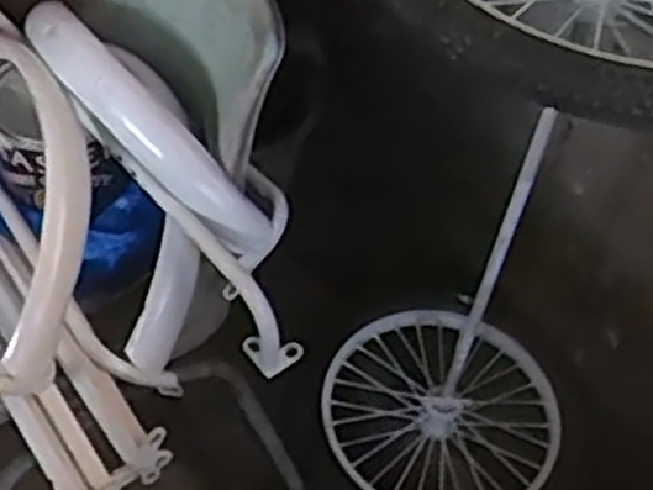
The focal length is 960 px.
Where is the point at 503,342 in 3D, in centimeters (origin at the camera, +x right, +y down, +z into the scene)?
(28.2, 15.5, 153.6)

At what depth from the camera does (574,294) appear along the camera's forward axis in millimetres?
1428

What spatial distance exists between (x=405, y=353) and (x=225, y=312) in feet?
1.893

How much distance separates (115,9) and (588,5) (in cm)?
58.5

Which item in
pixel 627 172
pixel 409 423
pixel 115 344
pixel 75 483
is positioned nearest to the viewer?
pixel 75 483

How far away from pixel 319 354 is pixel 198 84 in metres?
0.464

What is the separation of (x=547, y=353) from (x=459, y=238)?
318 millimetres

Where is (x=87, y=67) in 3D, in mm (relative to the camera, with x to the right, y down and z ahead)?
(-248, -185, 1002)

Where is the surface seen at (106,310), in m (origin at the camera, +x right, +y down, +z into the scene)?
(-0.239, 0.071, 1.057)

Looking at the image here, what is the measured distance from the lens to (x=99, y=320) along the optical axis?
1056 mm

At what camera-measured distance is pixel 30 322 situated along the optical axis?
100.3 cm

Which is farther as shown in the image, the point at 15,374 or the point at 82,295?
the point at 82,295

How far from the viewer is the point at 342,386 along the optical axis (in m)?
1.490

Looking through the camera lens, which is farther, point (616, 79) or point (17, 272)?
point (17, 272)

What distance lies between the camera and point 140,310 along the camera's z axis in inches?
40.65

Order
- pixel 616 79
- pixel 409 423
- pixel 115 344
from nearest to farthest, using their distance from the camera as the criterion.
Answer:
pixel 616 79 < pixel 115 344 < pixel 409 423

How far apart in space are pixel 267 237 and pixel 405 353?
1.998ft

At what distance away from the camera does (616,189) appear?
129.3 cm

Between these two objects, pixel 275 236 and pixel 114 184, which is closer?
pixel 275 236

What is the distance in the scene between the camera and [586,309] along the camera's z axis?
141.1 centimetres

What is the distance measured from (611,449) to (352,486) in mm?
382

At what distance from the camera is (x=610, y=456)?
140.2 cm

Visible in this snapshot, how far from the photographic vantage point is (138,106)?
985 mm
